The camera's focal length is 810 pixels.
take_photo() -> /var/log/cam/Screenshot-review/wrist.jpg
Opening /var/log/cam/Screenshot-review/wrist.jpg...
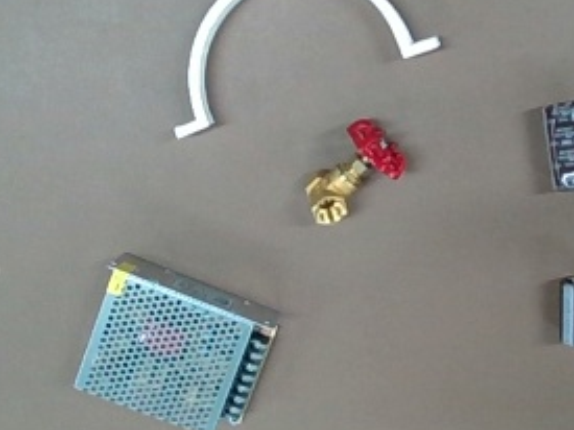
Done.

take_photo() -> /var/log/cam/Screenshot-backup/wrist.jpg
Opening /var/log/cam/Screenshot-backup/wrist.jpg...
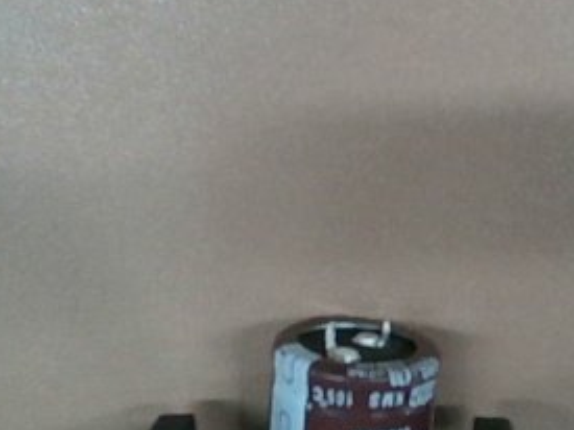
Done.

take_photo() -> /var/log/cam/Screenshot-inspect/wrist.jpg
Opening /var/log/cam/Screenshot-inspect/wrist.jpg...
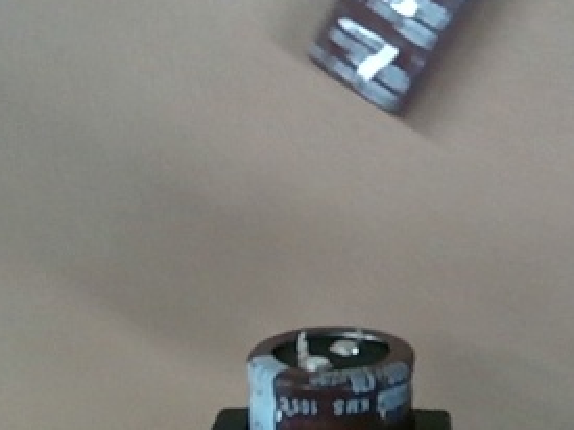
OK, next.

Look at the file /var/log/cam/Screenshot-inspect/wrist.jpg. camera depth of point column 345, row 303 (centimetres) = 22
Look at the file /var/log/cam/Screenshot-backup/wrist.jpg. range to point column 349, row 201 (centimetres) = 16
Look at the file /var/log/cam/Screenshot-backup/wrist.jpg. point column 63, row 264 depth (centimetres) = 17
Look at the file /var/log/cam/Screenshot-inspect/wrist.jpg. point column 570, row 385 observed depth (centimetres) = 22
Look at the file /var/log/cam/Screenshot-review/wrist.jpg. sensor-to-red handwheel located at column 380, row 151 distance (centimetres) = 56
